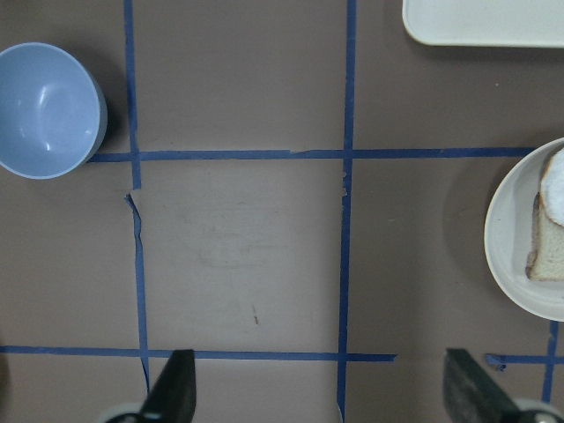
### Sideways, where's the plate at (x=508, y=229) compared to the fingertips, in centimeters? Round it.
24 to the right

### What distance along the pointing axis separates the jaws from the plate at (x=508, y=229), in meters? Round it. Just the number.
0.31

